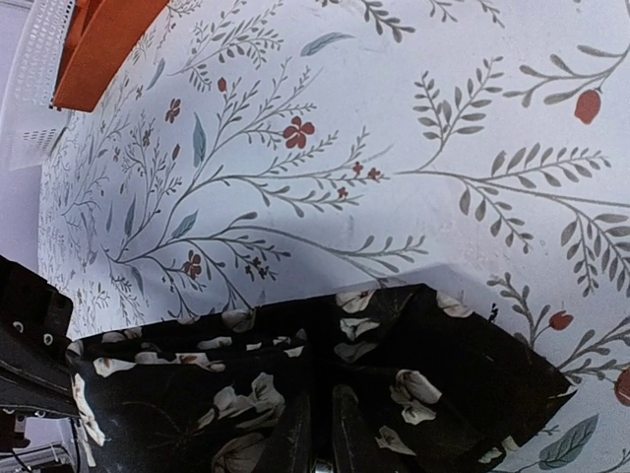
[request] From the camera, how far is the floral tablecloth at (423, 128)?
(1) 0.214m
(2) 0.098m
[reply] (2)
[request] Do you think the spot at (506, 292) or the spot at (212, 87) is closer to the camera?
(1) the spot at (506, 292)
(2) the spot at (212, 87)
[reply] (1)
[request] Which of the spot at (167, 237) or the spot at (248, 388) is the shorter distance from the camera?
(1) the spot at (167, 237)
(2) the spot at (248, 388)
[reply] (2)
